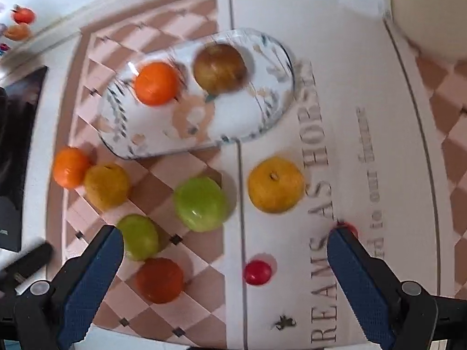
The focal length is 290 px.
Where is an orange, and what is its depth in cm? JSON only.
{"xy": [156, 83], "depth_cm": 33.9}
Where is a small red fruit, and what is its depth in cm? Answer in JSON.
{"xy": [257, 271], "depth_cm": 27.3}
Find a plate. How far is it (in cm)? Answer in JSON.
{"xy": [263, 110], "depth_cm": 33.3}
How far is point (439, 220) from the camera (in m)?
0.244
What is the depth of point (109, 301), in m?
0.331
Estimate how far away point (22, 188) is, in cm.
44.3
